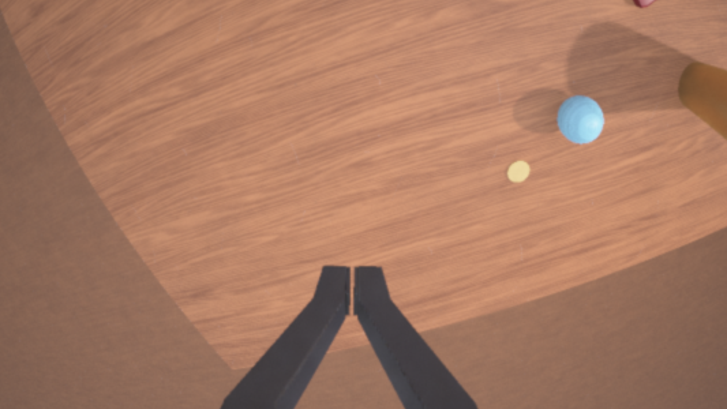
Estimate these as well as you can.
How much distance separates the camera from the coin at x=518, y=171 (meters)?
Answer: about 0.34 meters
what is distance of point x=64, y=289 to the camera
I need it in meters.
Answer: about 1.49 meters
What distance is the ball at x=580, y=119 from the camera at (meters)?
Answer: about 0.28 meters
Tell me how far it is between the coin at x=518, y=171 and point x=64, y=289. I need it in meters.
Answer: about 1.94 meters
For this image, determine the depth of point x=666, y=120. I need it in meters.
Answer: about 0.32 meters
